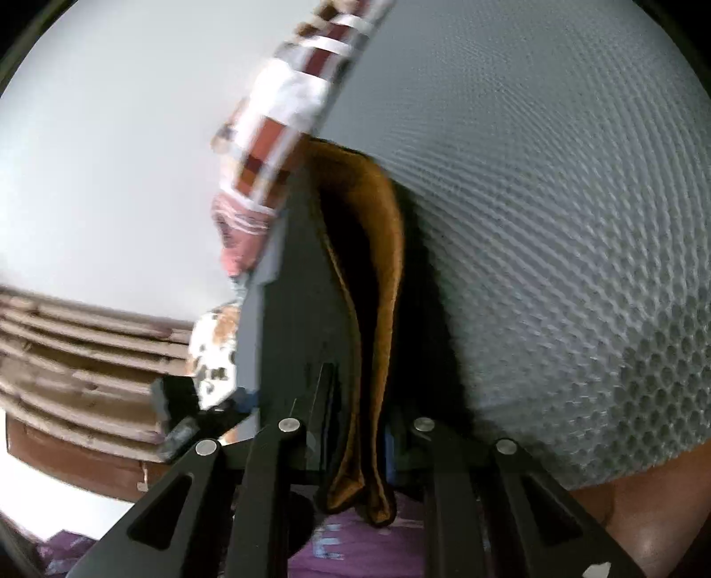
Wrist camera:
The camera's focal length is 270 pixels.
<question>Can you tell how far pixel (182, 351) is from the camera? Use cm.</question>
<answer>about 130.4 cm</answer>
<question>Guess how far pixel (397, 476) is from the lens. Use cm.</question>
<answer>about 6.7 cm</answer>
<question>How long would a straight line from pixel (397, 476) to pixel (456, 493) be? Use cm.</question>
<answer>about 2.0 cm</answer>
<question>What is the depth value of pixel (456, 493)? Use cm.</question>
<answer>about 5.2 cm</answer>
